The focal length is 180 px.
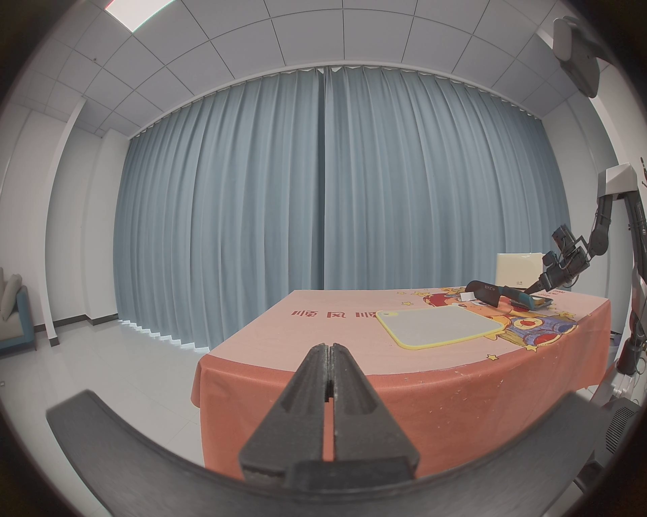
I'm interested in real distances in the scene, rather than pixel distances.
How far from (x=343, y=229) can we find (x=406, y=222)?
47.0cm

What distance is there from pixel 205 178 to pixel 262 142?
625mm

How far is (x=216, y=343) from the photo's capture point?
133.8 cm

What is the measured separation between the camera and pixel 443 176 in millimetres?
1146

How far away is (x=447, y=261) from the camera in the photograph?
46.10 inches

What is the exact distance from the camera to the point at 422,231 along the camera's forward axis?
117.7cm

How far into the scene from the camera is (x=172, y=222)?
1379 millimetres

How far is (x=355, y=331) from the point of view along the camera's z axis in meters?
0.34

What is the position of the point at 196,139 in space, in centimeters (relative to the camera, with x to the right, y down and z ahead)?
(-133.6, -125.8, 139.9)

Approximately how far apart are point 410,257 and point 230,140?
184.3cm

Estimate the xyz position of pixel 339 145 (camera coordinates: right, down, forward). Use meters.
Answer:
(0.133, -0.888, 1.251)

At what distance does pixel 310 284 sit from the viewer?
1.22 m

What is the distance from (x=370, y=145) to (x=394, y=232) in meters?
0.72

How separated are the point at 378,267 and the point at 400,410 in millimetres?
1110

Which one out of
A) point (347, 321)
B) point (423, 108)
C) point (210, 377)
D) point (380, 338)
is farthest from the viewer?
point (423, 108)

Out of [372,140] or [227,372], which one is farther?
[372,140]

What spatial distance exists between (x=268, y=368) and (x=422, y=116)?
1.95m

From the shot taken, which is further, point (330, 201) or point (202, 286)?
point (202, 286)

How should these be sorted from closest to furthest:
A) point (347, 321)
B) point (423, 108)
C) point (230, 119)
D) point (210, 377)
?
point (210, 377) < point (347, 321) < point (423, 108) < point (230, 119)

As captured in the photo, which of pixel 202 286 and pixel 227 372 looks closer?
pixel 227 372

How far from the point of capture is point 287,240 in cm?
124.9

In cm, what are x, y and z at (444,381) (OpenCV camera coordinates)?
(15.2, 15.6, 16.2)

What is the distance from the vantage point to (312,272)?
4.031 feet
